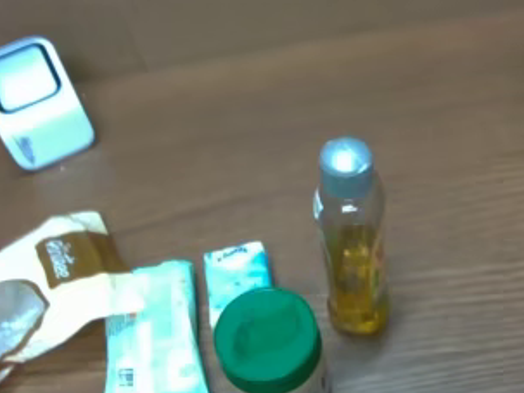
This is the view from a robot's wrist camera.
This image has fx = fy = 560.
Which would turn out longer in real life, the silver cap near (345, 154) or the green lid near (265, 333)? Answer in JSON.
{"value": "green lid"}
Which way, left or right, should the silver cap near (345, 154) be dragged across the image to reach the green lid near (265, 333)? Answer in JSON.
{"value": "left"}
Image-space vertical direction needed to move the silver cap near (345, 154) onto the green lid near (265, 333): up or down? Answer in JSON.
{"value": "down"}
